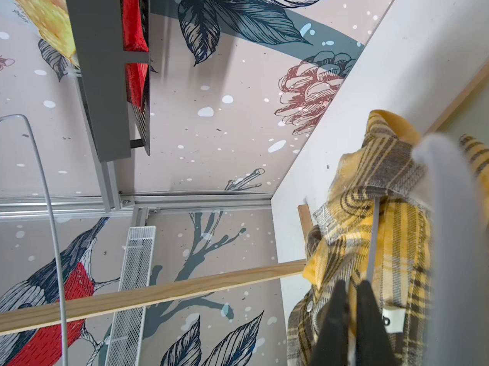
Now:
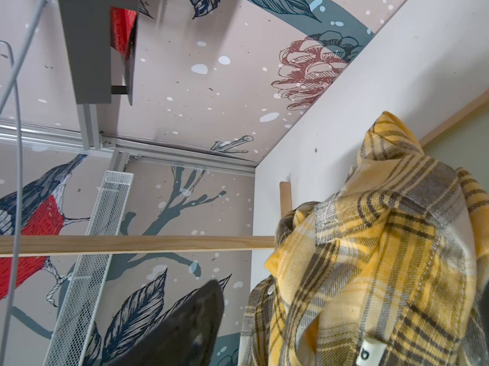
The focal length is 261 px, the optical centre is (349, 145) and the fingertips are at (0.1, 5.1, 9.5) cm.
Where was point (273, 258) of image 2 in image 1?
[309, 266]
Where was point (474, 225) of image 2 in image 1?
[485, 180]
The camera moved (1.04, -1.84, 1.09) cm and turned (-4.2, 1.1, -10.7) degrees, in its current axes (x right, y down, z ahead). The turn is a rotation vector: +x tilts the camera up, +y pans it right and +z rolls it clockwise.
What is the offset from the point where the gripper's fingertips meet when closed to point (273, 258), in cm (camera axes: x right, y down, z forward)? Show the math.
Match in image 1: (309, 266)
Lens distortion: small
Without the rotation = (309, 266) rotated by (4.2, -1.1, 10.7) degrees = (286, 234)
Parallax in y = 234 − 258 = -24 px
Pixels from centre = 234 − 145 = 89 px
Depth = (focal length × move down − pixels from centre × move ahead) / parallax = (261 × (-1.84) − 89 × 1.09) / (-24) = (-480.24 − 97.01) / (-24) = -577.25 / (-24) = 24.1 cm
Right of the camera ≈ -7.1 cm
Down from the camera ≈ 9.8 cm
Offset = (right, down, depth) − fingertips = (-7.1, 9.8, 24.1) − (0.1, 5.1, 9.5) = (-7.2, 4.7, 14.6) cm
Would the fingertips close on that exact spot? no
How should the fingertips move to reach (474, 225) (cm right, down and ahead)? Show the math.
Match in image 1: (485, 180)
Lens distortion: small, but non-square pixels can throw off triangulation
Depth by eye ≈ 15.2 cm
Right of the camera ≈ 7.3 cm
Down from the camera ≈ 4.4 cm
Offset = (right, down, depth) − fingertips = (7.3, 4.4, 15.2) − (0.1, 5.1, 9.5) = (7.2, -0.7, 5.7) cm
Would the fingertips close on that exact spot? no
